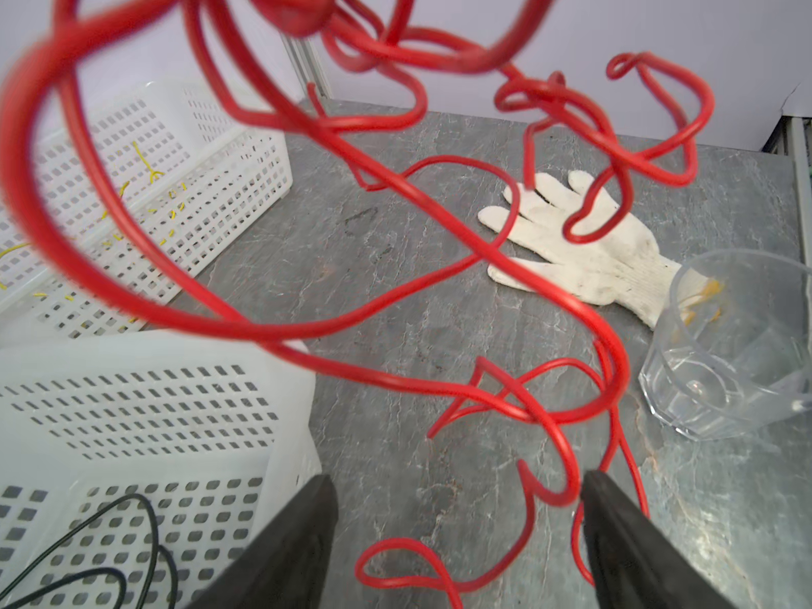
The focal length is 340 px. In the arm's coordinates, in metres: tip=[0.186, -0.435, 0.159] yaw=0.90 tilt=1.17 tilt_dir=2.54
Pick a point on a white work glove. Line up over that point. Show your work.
White work glove: pixel (616, 270)
Going straight down, the gripper lands at: (484, 557)
Offset right in the picture ~ 0.128 m
Offset up in the picture ~ 0.186 m
Picture right, in the arm's axes = (cos(yaw), sin(yaw)) = (cos(0.90), sin(0.90)) = (0.622, 0.783)
Picture up, in the arm's axes = (-sin(yaw), cos(yaw)) = (-0.783, 0.622)
Move = offset right * picture right + offset up * picture up = 0.128 * (0.622, 0.783) + 0.186 * (-0.783, 0.622) = (-0.066, 0.216) m
Goal = tip + move = (0.186, -0.435) + (-0.066, 0.216) = (0.120, -0.219) m
Length of the move = sqrt((-0.066)**2 + 0.216**2) = 0.226 m
Lined up before the move (within 0.02 m)? 0.226 >= 0.02, so no
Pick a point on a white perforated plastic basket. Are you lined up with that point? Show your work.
White perforated plastic basket: pixel (171, 416)
Going straight down, the gripper lands at: (484, 557)
Offset right in the picture ~ -0.189 m
Offset up in the picture ~ 0.067 m
Picture right, in the arm's axes = (cos(yaw), sin(yaw)) = (cos(0.90), sin(0.90)) = (0.622, 0.783)
Picture up, in the arm's axes = (-sin(yaw), cos(yaw)) = (-0.783, 0.622)
Move = offset right * picture right + offset up * picture up = -0.189 * (0.622, 0.783) + 0.067 * (-0.783, 0.622) = (-0.170, -0.106) m
Goal = tip + move = (0.186, -0.435) + (-0.170, -0.106) = (0.016, -0.541) m
Length of the move = sqrt((-0.170)**2 + (-0.106)**2) = 0.200 m
Lined up (within 0.02 m)? 0.200 >= 0.02, so no
